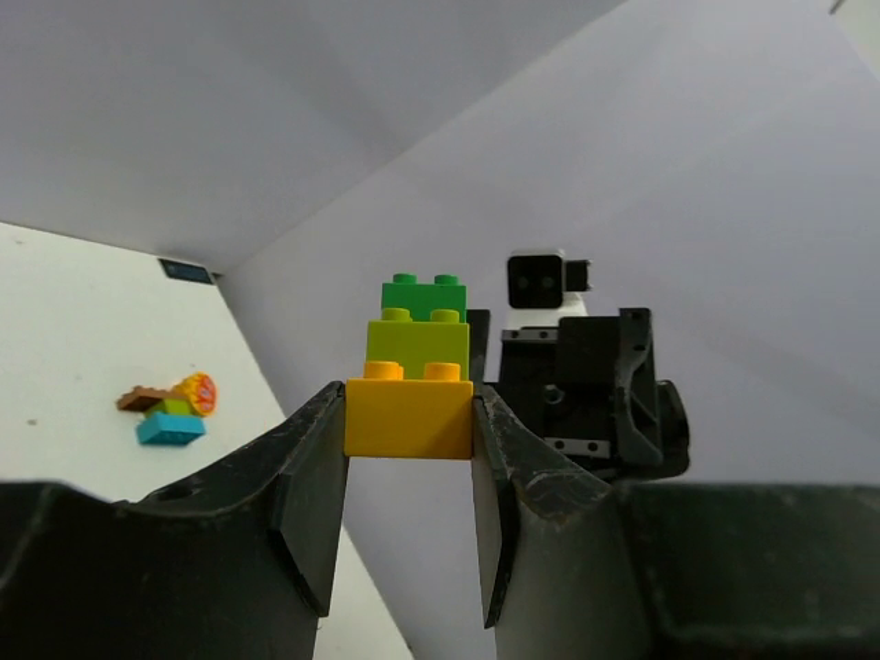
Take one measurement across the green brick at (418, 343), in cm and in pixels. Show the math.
Actual span ≈ 2.8 cm
Edge pixels: (367, 342), (467, 345)
Span in pixels = √((467 − 367)² + (345 − 342)²) = 100 px
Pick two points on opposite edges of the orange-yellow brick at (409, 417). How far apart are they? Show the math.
Actual span ≈ 1.9 cm
Edge pixels: (409, 380), (409, 457)
Span in pixels = 457 − 380 = 77 px
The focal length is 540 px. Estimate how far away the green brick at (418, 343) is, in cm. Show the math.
Distance = focal length × actual span ÷ span in pixels = 540 × 2.8 ÷ 100 = 15.1 cm
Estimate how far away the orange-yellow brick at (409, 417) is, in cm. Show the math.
Distance = focal length × actual span ÷ span in pixels = 540 × 1.9 ÷ 77 = 13.3 cm
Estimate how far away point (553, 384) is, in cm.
35.8
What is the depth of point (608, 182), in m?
0.780
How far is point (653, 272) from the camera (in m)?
0.763
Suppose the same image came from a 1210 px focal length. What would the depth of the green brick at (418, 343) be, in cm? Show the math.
Distance = focal length × actual span ÷ span in pixels = 1210 × 2.8 ÷ 100 = 33.9 cm
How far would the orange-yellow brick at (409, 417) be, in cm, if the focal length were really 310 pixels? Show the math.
Distance = focal length × actual span ÷ span in pixels = 310 × 1.9 ÷ 77 = 7.6 cm
